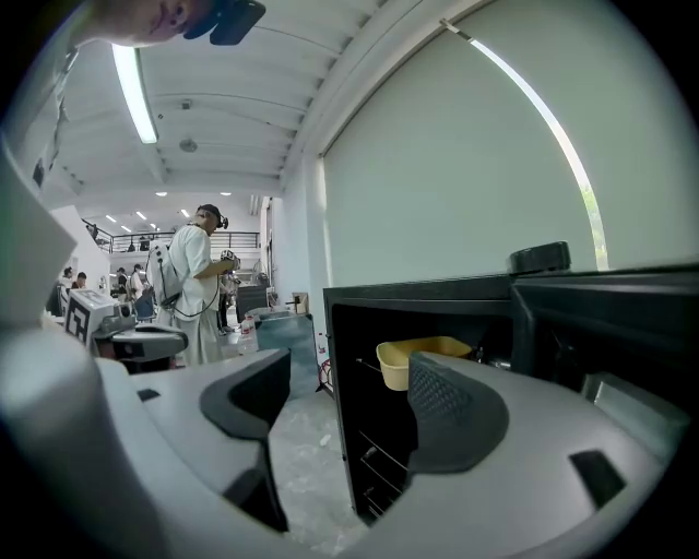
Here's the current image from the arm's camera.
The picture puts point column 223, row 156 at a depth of 162 cm.
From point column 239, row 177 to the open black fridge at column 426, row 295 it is 304 cm.
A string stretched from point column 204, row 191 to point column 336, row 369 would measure 300 cm.
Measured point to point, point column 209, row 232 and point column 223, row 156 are 161 cm apart.
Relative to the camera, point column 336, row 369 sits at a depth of 35 cm.
